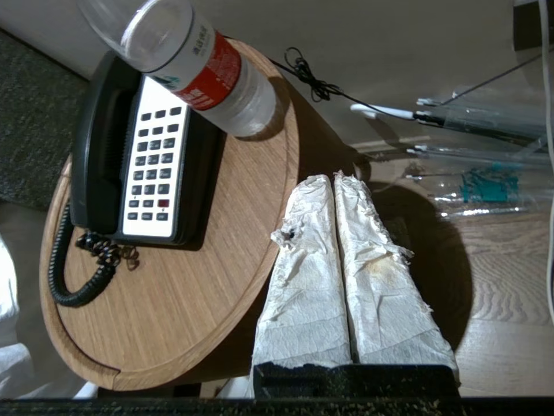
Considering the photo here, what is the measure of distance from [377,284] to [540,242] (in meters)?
0.803

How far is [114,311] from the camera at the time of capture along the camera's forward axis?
0.417 meters

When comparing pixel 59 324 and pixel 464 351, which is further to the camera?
pixel 464 351

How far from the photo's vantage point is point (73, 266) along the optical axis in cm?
48.3

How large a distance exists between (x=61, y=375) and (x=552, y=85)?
1.005 m

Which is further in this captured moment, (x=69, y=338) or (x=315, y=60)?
(x=315, y=60)

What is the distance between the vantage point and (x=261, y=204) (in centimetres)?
34.5

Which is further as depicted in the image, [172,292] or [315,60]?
[315,60]

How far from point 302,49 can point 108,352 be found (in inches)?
19.84

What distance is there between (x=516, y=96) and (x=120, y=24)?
25.25 inches

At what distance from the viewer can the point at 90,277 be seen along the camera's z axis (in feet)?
1.499

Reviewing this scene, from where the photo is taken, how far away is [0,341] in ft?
2.072

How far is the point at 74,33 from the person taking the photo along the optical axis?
619mm

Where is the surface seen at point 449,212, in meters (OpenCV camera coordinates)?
(0.363, 0.010, 0.760)

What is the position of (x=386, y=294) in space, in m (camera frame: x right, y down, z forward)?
(0.023, 0.018, 0.076)

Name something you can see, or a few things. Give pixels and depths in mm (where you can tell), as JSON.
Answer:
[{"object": "clear umbrella", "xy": [534, 151]}, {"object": "handset", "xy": [96, 156], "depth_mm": 391}]

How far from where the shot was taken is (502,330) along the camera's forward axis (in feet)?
2.297

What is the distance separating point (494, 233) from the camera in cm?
75.6
